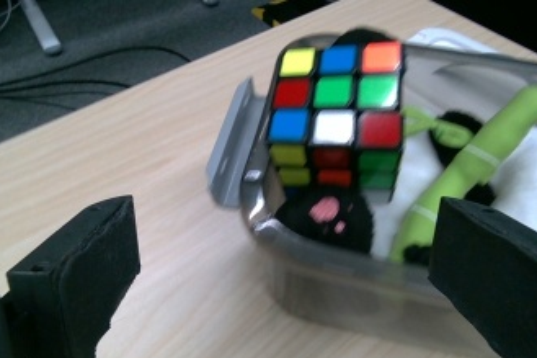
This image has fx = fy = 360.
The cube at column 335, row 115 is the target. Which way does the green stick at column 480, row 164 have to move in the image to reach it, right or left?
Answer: left
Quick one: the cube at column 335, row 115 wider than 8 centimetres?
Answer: No
